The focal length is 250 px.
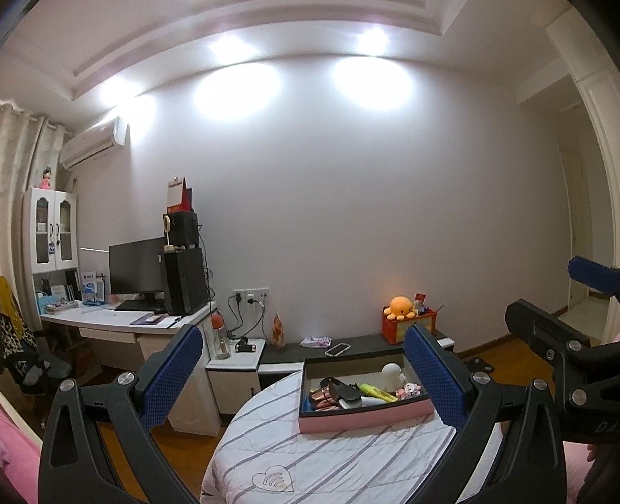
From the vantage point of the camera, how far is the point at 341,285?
61.70 inches

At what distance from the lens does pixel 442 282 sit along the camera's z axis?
1.596m

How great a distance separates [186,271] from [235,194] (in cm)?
59.5

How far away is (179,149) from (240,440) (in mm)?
1782

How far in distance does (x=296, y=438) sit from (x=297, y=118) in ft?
5.619

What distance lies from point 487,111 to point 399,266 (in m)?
1.791

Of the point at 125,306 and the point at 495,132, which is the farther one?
the point at 495,132

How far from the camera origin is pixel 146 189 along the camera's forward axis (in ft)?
4.894

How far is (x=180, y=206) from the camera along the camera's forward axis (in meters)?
1.252

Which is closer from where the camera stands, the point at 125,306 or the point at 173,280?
the point at 173,280

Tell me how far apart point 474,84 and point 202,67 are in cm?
247.3

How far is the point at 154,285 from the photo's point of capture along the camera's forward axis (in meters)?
1.350

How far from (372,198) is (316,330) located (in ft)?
3.116

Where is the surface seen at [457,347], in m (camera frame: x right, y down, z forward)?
(1.205, 0.766, 1.626)

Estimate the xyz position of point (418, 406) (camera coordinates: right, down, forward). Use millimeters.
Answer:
(219, 306, 382)

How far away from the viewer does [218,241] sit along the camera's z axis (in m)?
1.526

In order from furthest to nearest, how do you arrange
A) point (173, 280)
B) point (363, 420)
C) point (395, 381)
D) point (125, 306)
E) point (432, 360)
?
point (125, 306), point (173, 280), point (395, 381), point (363, 420), point (432, 360)

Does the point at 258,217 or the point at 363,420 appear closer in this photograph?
the point at 363,420

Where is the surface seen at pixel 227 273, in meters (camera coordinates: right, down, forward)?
(-0.535, 0.138, 1.538)

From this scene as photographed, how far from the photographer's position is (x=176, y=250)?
47.38 inches

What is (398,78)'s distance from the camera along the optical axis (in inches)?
59.97

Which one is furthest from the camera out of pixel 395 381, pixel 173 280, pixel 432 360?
pixel 173 280

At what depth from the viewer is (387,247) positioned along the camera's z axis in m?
1.570
